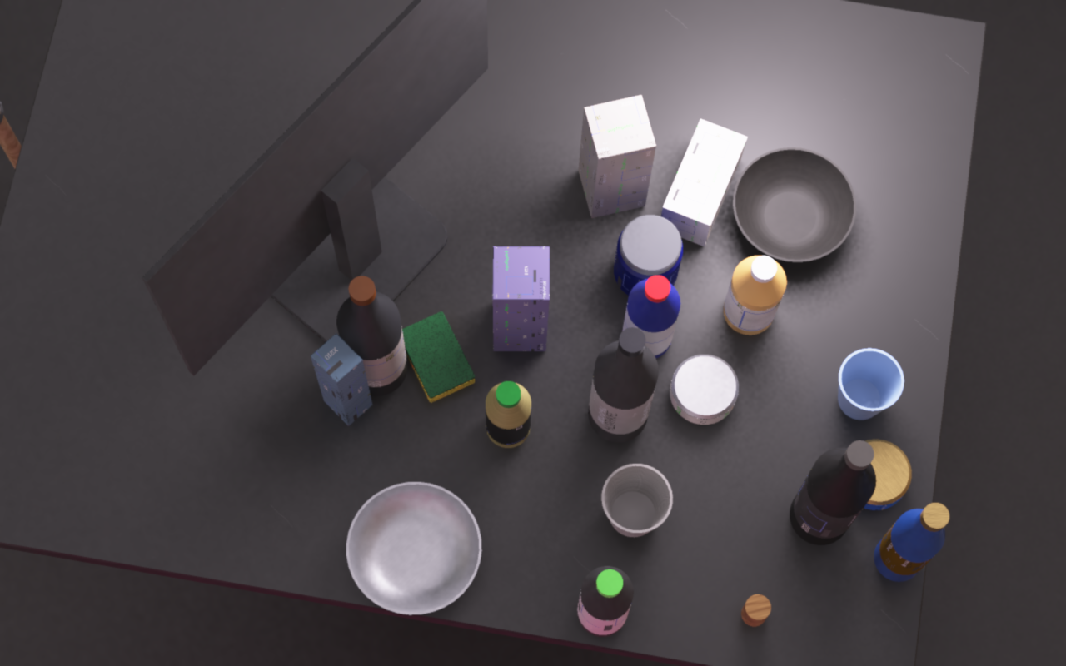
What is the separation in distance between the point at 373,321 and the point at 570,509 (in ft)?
1.214

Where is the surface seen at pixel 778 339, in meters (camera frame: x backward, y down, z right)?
(-2.569, 0.008, 0.316)

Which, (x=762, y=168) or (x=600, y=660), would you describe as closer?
(x=762, y=168)

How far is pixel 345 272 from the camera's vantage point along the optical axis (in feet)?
8.413

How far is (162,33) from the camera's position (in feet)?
8.836

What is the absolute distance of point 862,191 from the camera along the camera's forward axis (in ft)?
8.644

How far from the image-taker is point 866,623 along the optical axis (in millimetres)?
2454

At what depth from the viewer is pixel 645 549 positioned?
8.135 ft

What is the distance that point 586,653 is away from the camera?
3.343 meters

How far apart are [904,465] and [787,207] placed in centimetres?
38.0

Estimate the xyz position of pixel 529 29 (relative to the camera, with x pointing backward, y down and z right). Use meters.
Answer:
(-2.703, -0.411, -0.005)

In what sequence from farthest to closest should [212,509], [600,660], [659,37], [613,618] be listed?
[600,660] → [659,37] → [212,509] → [613,618]

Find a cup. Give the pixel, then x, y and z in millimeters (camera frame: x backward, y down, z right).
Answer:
[869, 383], at (-2547, 64, 429)

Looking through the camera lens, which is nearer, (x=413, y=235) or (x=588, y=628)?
(x=588, y=628)

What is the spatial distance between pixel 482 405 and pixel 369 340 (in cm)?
24.2

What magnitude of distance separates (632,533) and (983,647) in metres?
1.172

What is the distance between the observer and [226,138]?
8.681 feet

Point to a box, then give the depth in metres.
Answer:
(703, 181), 2.555 metres

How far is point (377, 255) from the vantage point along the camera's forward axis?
2.583 metres
